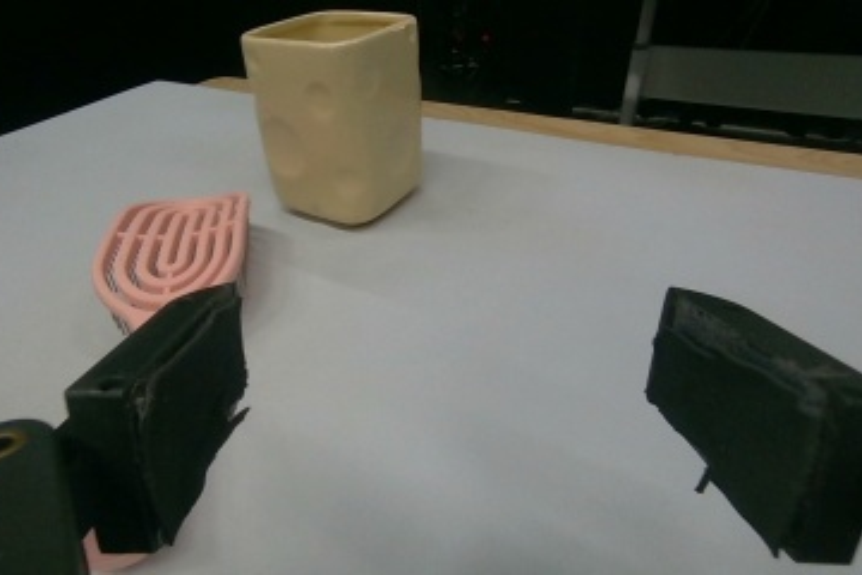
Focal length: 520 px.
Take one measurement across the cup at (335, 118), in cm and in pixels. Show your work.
Real size ≈ 9.8 cm
Edge pixels: (260, 122), (421, 114)
Size in the image = √((421 − 260)² + (122 − 114)²) = 161 px
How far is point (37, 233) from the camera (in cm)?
35.6
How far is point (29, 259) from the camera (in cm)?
32.8
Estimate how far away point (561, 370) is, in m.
0.224
